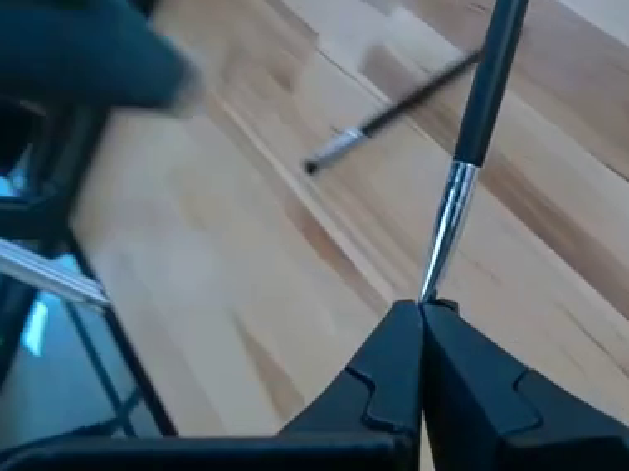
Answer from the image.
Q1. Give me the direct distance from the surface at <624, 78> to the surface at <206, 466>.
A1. About 24.2cm.

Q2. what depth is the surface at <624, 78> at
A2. The depth is 21.6cm.

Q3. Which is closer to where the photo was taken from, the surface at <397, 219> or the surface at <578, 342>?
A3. The surface at <578, 342>, I think.

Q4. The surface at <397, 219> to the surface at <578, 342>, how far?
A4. Best guess: 11.4cm.

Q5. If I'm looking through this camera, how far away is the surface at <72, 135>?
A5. It's about 53.4cm away.

